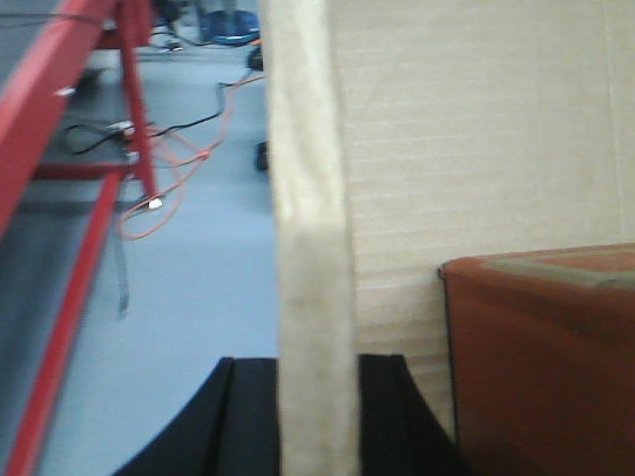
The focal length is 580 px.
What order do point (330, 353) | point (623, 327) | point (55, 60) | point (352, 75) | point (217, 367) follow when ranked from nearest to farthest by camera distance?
point (330, 353) < point (217, 367) < point (623, 327) < point (352, 75) < point (55, 60)

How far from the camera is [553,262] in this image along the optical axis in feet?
0.735

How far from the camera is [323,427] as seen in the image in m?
0.079

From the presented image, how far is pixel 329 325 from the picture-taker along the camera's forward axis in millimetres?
82

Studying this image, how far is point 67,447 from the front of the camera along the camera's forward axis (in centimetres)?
105.4

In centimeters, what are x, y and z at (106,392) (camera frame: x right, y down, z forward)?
(-39.9, 29.2, 110.3)

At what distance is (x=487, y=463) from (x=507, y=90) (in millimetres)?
162

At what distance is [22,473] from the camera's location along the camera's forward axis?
985 millimetres

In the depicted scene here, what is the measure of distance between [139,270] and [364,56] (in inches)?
44.44

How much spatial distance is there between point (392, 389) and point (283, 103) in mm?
50

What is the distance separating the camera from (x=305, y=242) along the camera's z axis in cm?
8.2

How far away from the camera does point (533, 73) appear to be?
0.875ft

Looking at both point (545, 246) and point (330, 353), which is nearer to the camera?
point (330, 353)

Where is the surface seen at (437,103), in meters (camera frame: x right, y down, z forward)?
(0.053, -0.060, 0.262)

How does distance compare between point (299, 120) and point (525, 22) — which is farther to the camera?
point (525, 22)

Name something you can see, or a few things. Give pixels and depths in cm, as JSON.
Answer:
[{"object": "reddish-brown panel", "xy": [573, 372], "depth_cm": 18.7}]

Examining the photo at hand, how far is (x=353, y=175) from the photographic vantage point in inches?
10.20

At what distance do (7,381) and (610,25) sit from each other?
45.21 inches
